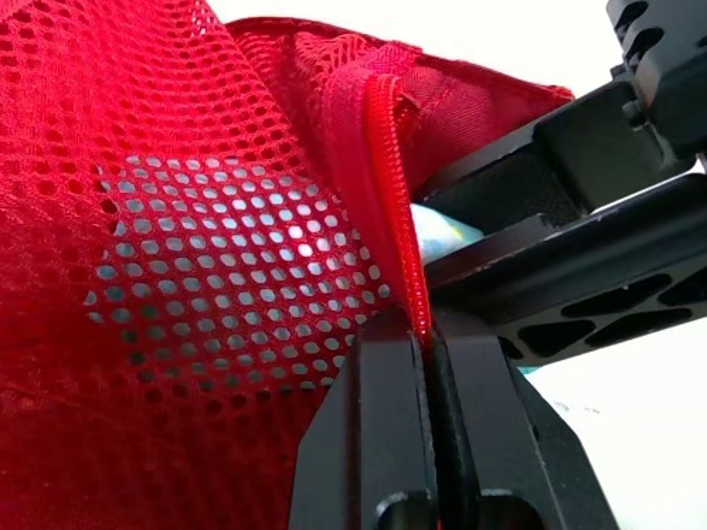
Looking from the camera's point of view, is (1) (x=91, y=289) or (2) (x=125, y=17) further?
(2) (x=125, y=17)

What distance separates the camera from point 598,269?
90 millimetres

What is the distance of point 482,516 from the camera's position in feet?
0.187

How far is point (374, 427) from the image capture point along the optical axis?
6.3 cm

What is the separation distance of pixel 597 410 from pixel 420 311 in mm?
86

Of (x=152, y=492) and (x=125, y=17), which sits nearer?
(x=152, y=492)

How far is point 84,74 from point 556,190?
108 mm

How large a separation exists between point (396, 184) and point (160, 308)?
45 mm

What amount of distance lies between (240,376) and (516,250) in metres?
0.053

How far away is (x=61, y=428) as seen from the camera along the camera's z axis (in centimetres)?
8.4

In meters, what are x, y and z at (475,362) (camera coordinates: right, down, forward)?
(0.016, 0.012, 0.070)

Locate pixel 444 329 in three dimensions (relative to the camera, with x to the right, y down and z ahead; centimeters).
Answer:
(1.3, 0.9, 7.9)

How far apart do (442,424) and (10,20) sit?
0.111 metres

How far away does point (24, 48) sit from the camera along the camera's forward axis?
0.357ft

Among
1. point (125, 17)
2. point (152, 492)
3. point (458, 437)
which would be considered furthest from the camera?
point (125, 17)

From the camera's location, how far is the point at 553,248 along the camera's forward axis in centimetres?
9.4

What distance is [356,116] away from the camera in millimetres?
94

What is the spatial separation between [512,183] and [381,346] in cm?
7.2

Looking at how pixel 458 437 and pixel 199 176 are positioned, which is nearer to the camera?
pixel 458 437

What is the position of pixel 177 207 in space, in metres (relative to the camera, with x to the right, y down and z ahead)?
(-0.033, -0.011, 0.105)

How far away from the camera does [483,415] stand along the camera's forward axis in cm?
6.3

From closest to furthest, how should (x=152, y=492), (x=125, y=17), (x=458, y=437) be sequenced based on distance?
1. (x=458, y=437)
2. (x=152, y=492)
3. (x=125, y=17)

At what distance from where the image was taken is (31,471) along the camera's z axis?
81 mm
